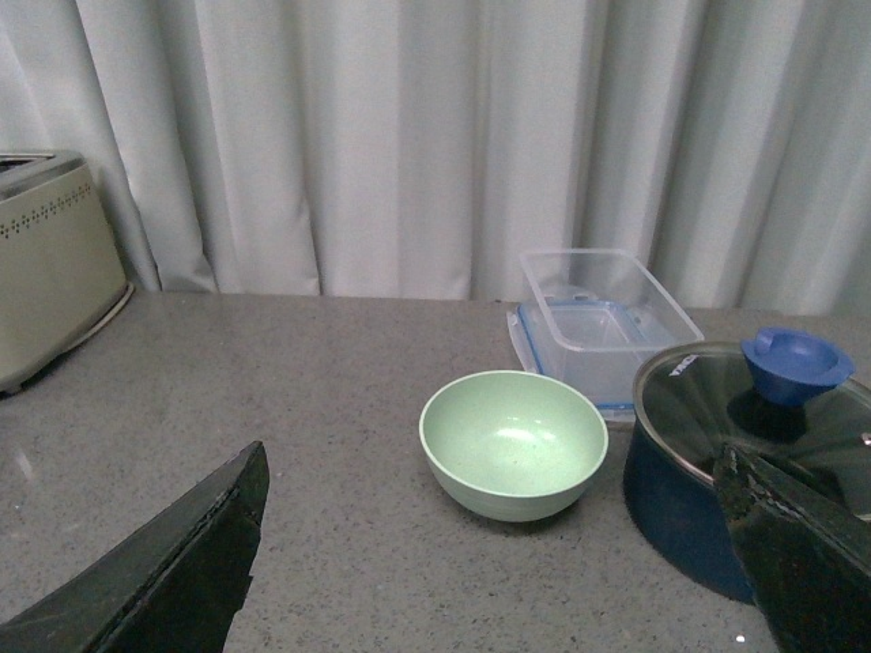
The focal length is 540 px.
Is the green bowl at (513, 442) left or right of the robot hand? right
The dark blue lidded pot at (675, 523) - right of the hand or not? yes
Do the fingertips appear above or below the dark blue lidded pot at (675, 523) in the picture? above
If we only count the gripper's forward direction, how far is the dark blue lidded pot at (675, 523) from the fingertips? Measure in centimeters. approximately 16.3 cm
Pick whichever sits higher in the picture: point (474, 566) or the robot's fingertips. the robot's fingertips
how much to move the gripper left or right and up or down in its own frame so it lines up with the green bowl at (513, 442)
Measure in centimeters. right: 5.6 cm, down: 23.6 cm
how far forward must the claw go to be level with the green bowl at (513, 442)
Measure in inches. approximately 10.6 in
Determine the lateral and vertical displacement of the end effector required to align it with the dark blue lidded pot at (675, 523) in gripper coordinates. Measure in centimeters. right: 14.5 cm, down: 21.0 cm
